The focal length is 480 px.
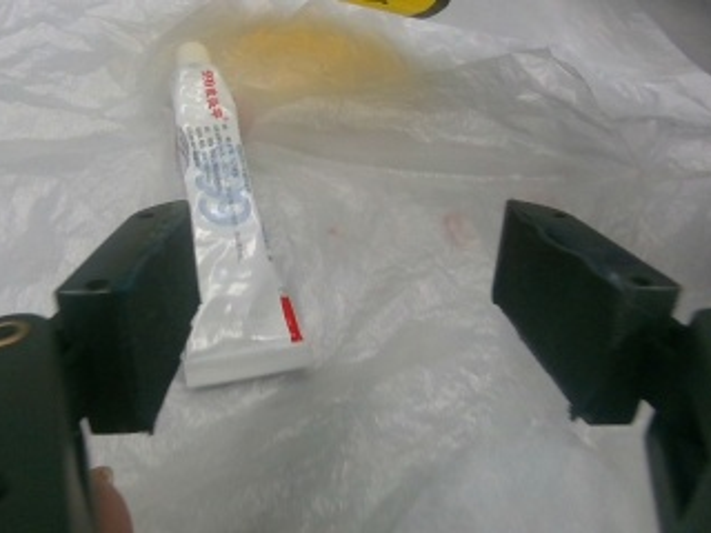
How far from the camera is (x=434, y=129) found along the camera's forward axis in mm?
193

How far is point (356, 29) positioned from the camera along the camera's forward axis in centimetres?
22.8

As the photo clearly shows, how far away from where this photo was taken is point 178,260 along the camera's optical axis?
95 mm

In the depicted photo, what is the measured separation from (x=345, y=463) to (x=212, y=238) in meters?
0.075

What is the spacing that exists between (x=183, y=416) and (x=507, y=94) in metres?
0.179

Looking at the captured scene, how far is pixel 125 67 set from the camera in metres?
0.182

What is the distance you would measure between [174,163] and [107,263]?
0.089m

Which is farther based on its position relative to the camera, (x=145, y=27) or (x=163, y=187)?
(x=145, y=27)

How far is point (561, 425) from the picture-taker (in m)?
0.145

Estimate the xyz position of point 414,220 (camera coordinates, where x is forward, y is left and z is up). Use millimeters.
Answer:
(174, -21, 16)

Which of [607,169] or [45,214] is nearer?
[45,214]

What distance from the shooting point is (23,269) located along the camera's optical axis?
0.130 metres

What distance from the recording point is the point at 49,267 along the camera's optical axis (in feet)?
0.433

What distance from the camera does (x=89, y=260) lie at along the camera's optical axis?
81 mm

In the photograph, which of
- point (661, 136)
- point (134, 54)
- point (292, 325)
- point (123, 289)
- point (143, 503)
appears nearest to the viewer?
point (123, 289)

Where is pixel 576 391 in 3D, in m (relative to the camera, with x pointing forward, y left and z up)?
(0.085, -0.038, -0.022)

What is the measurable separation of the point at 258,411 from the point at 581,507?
91 mm
